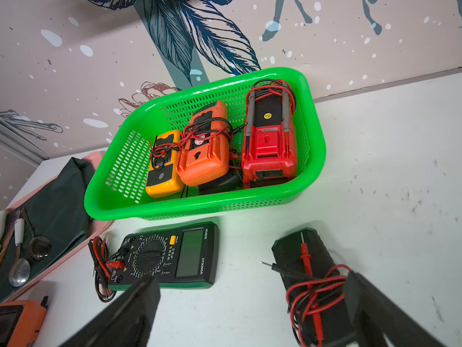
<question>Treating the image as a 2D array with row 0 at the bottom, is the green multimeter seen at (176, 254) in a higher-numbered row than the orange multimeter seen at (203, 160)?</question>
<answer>No</answer>
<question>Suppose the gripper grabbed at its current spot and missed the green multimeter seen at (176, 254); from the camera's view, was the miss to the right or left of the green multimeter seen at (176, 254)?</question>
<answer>Right</answer>
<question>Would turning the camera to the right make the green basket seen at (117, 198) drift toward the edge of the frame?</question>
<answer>Yes</answer>
